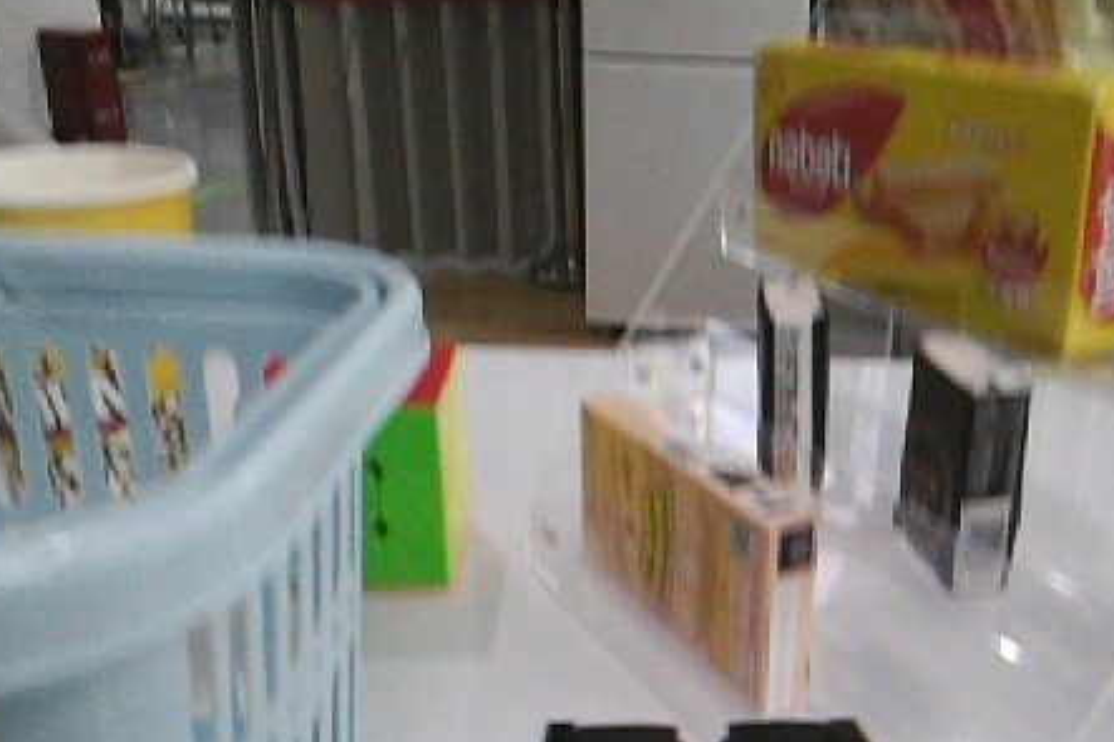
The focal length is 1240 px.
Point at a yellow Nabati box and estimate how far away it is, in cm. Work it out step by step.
Pixel: (971, 189)
Edge pixels: (942, 321), (965, 58)
Apparent size = sqrt((965 - 942)^2 + (321 - 58)^2) = 264 px
Real size ≈ 9.7 cm
Depth = focal length * real size / apparent size = 1240 * 9.7 / 264 = 45.6 cm
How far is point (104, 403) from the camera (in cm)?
41.3
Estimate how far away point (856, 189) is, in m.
0.516
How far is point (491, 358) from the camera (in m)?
0.897
